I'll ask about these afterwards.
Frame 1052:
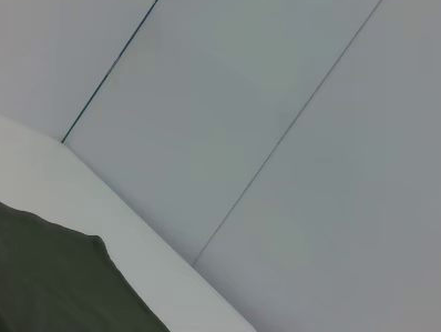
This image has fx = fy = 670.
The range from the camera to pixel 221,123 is one hundred sixteen centimetres.
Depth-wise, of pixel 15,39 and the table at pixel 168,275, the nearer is the table at pixel 168,275.
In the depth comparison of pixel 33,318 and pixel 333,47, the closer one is pixel 33,318.
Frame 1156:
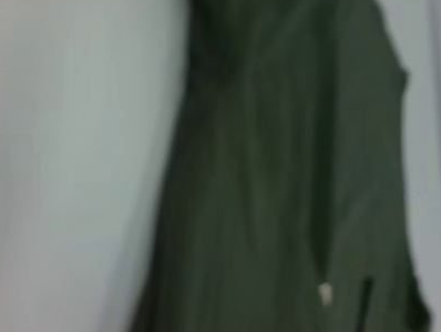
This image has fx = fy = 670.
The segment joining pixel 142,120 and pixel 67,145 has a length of five centimetres.
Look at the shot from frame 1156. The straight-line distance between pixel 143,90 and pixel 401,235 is forty-three centimetres.
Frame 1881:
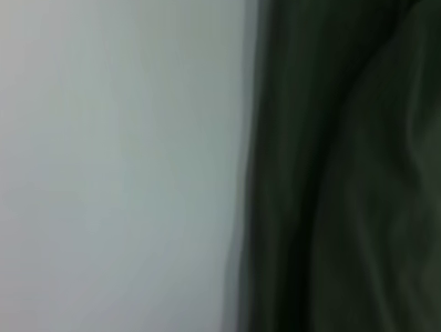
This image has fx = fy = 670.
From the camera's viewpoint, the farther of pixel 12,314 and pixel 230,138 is pixel 230,138.
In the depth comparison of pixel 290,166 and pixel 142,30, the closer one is pixel 142,30.
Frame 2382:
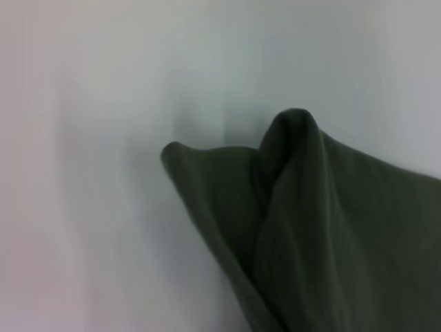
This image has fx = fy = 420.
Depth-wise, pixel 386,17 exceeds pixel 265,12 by five centimetres.
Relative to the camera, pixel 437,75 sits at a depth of thirty-eight centimetres.
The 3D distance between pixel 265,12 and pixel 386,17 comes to twelve centimetres.
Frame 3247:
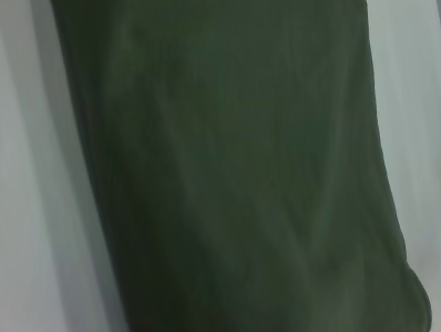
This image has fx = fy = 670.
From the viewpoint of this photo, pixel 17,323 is twenty centimetres away.
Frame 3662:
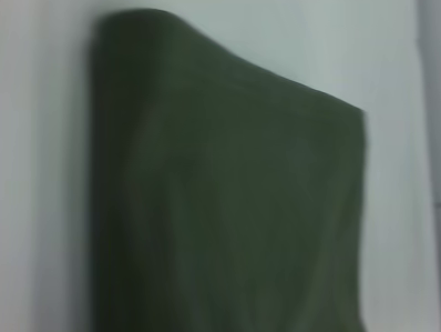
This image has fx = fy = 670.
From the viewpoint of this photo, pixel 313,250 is thirty-three centimetres away.
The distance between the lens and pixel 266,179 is thirty-one centimetres.
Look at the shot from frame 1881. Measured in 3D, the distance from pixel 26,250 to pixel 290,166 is nine centimetres.
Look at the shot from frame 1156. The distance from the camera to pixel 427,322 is sixty-one centimetres.
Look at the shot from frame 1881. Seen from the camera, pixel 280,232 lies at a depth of twenty-one centimetres.
